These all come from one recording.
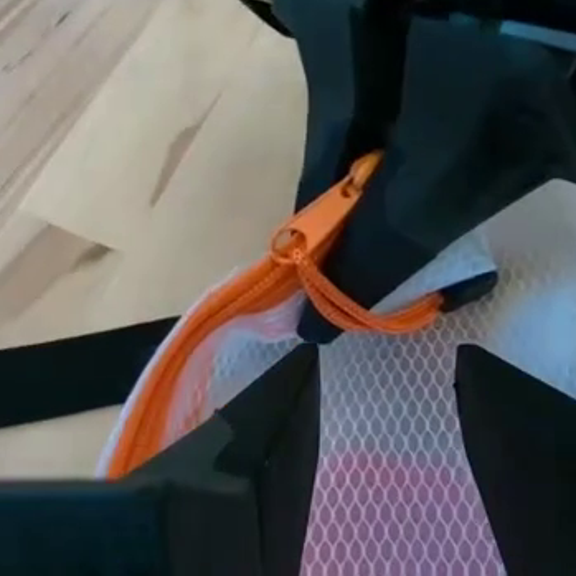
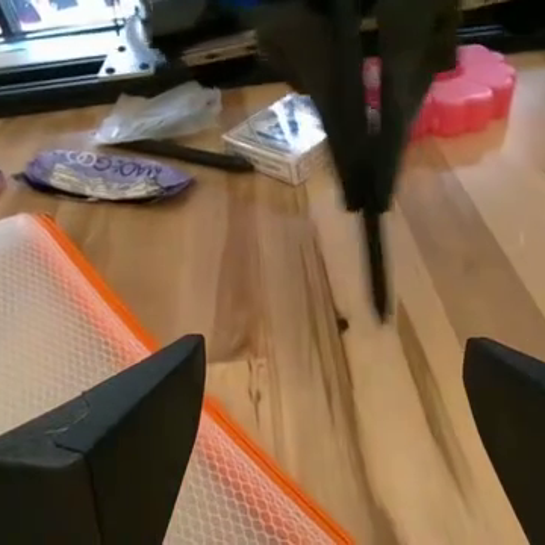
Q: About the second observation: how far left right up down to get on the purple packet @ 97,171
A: Left: 14.6 cm, up: 0.8 cm.
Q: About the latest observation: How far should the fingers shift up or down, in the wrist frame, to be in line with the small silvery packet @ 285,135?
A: Up: 3.2 cm.
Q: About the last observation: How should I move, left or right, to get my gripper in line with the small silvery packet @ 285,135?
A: Left.
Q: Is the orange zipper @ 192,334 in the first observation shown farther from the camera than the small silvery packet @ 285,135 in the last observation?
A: No.
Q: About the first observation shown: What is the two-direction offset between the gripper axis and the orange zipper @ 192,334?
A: Left: 4.4 cm, up: 0.2 cm.
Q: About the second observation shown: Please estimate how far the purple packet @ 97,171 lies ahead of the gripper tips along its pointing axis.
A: 24.9 cm.
